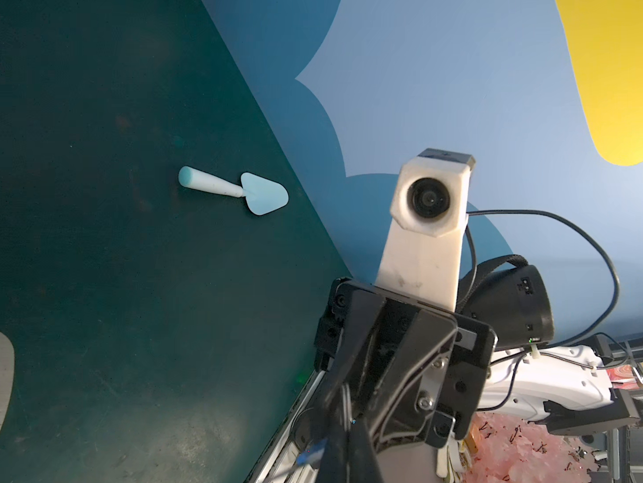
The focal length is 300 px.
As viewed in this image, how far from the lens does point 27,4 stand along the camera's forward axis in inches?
14.82

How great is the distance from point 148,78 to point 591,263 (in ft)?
2.61

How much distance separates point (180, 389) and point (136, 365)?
0.172ft

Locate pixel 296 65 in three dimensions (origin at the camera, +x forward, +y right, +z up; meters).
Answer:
(0.634, -0.048, 0.327)

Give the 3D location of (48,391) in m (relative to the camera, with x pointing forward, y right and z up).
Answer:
(0.263, -0.230, -0.119)

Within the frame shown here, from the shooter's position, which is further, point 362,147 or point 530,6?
point 362,147

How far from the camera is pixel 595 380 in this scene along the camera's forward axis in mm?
312

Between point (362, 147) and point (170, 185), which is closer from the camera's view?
point (170, 185)

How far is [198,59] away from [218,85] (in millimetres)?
44

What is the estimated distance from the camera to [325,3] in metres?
0.57

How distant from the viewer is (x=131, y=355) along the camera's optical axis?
316 mm

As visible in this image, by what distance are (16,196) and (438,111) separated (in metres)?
0.58

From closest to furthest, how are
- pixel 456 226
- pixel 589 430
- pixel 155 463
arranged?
pixel 456 226 < pixel 155 463 < pixel 589 430

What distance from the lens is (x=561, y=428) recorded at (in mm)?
337

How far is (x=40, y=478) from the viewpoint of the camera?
0.24 metres

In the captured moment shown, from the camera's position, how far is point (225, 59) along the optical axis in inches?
24.00

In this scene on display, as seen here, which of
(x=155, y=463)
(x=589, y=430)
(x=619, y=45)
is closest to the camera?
(x=155, y=463)

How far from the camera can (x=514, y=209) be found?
21.24 inches

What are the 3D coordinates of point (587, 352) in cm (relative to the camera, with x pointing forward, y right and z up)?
(34.0, 33.9, -13.1)

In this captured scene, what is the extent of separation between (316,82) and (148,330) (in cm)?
51.8

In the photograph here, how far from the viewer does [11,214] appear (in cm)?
29.4

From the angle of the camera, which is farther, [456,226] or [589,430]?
[589,430]

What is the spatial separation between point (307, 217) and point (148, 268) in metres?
0.33
